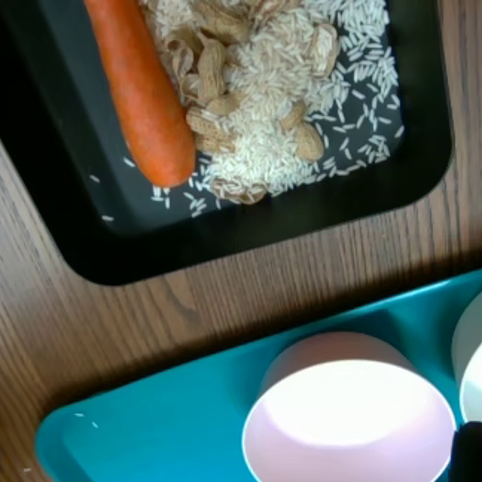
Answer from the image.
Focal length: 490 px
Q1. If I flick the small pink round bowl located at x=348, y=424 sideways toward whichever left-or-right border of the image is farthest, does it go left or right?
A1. left

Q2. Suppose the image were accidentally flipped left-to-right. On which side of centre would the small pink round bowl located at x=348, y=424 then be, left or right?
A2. left

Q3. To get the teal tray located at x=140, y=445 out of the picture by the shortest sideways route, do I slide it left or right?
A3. left

